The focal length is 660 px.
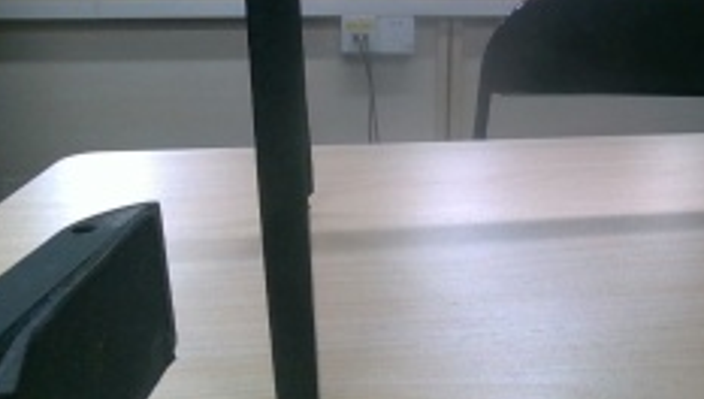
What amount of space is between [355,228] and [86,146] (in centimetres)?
134.9

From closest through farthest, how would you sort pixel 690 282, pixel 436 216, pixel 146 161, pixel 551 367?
pixel 551 367 < pixel 690 282 < pixel 436 216 < pixel 146 161

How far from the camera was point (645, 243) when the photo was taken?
1.100ft

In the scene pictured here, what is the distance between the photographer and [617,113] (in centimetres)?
158.3

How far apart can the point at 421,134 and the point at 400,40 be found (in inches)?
9.20

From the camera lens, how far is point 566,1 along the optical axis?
0.86 meters

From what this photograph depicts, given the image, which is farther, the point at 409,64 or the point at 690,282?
the point at 409,64

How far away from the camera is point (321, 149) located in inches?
20.84

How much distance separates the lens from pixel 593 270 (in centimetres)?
30.7

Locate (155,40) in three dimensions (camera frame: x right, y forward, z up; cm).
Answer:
(-43.4, 149.4, 35.5)

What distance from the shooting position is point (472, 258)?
324 mm

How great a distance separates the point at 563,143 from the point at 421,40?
3.454 ft

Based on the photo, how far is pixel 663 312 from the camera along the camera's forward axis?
26.8 centimetres

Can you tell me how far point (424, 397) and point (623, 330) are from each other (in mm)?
92

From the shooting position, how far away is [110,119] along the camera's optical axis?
5.070ft

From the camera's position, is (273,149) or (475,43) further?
(475,43)

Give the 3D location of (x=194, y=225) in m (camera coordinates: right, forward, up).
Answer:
(-0.088, 0.380, -0.014)

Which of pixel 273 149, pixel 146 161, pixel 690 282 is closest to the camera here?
pixel 273 149

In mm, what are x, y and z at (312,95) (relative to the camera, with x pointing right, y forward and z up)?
(-89, 1551, 246)

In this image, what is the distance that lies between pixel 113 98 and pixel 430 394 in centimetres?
145.5

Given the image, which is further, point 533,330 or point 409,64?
point 409,64

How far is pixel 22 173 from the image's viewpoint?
5.175ft

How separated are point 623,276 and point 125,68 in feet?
4.62
